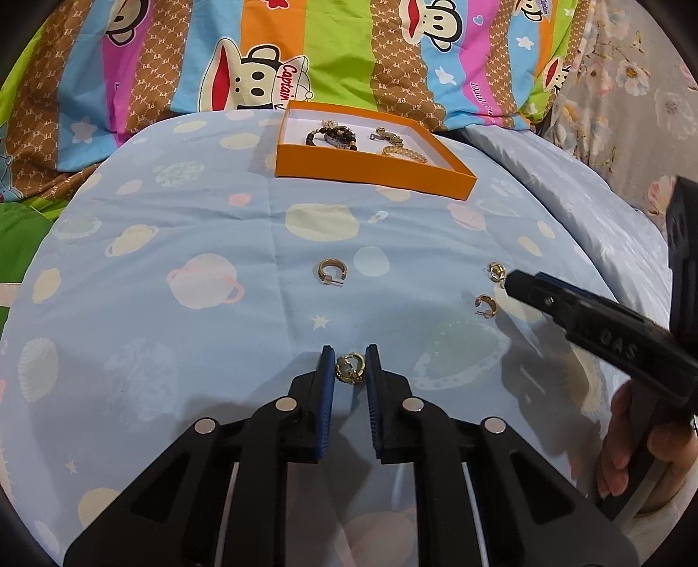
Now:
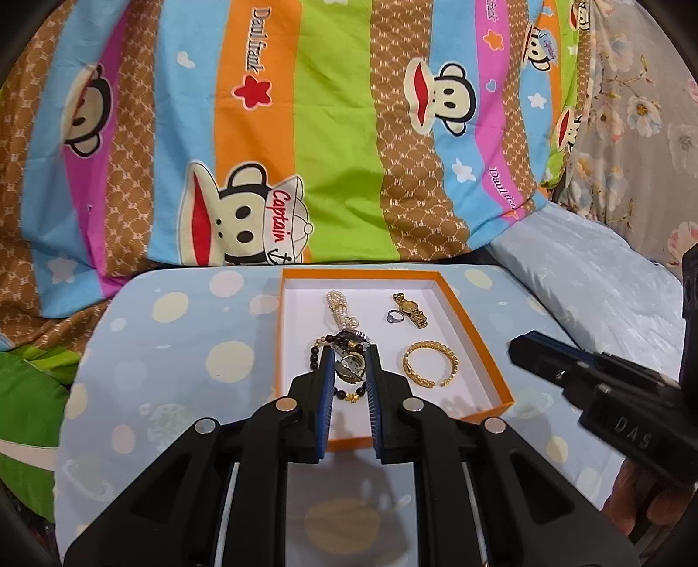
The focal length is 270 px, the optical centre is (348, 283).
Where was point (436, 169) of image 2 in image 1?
[420, 68]
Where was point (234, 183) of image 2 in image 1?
[253, 56]
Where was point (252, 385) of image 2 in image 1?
[256, 150]
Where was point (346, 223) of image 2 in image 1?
[341, 94]
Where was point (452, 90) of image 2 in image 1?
[441, 17]
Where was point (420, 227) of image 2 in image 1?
[403, 102]
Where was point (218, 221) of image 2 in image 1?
[237, 79]
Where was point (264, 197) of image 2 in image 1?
[276, 69]
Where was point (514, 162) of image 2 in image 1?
[496, 83]
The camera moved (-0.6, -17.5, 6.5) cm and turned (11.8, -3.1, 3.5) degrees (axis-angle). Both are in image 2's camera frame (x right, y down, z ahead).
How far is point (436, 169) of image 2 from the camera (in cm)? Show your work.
Same point in image 1: (420, 68)
Lens distortion: too large to triangulate
Estimated depth ≈ 46.5 cm
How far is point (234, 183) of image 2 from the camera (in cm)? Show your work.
Same point in image 1: (253, 56)
Lens distortion: too large to triangulate
Estimated depth ≈ 35.3 cm
